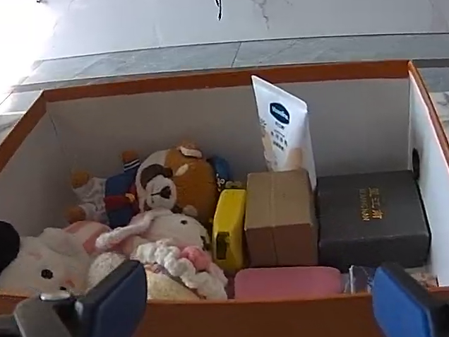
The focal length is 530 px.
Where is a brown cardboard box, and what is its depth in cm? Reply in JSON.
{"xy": [280, 229], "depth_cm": 33.0}
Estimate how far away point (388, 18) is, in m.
1.698
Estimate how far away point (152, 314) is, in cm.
21.8
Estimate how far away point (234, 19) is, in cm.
176.9
